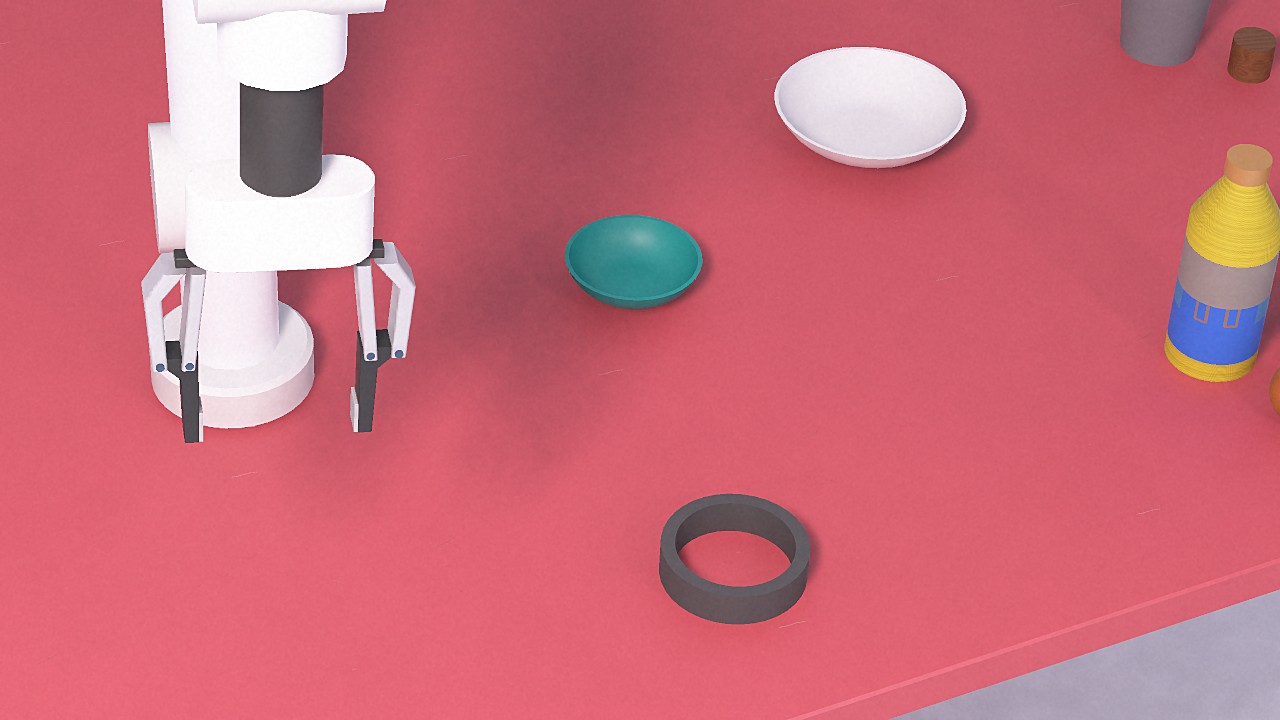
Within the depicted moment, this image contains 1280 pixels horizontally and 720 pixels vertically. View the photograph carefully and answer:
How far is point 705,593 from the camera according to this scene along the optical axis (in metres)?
2.027

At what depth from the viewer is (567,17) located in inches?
99.96

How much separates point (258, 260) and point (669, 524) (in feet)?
1.602

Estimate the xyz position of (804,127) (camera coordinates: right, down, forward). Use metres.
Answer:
(0.121, -0.172, 2.428)

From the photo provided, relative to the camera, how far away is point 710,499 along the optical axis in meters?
2.090

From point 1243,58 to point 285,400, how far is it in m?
0.812

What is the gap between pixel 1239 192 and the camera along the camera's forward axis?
7.078ft

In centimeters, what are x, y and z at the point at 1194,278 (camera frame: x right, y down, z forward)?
(37.0, -5.4, 219.6)

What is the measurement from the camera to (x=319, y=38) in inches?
62.15

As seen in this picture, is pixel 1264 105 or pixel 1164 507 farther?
pixel 1264 105

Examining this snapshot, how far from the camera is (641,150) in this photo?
7.911ft

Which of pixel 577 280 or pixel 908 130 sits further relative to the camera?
pixel 908 130

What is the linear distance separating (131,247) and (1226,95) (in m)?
0.834

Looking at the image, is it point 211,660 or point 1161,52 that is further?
point 1161,52

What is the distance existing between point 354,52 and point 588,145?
8.21 inches

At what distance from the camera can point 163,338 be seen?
1.688 m

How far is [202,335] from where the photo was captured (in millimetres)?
2136
